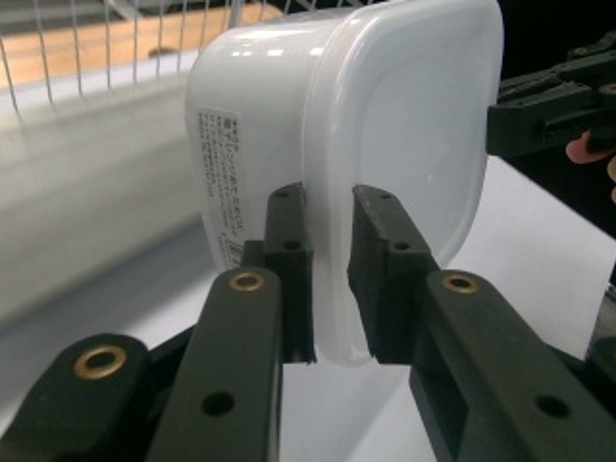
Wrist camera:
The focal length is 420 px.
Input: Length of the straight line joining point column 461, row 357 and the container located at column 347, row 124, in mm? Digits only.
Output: 71
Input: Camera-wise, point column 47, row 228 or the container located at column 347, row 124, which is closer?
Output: container located at column 347, row 124
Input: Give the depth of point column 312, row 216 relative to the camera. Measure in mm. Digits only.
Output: 120
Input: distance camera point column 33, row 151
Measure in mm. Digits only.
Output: 295
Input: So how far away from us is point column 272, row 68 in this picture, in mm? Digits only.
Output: 130
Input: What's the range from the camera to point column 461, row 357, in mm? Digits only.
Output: 61
